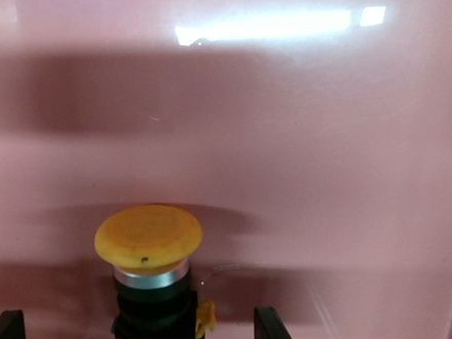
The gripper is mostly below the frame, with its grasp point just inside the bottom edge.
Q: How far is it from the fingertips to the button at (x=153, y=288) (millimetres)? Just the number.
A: 29
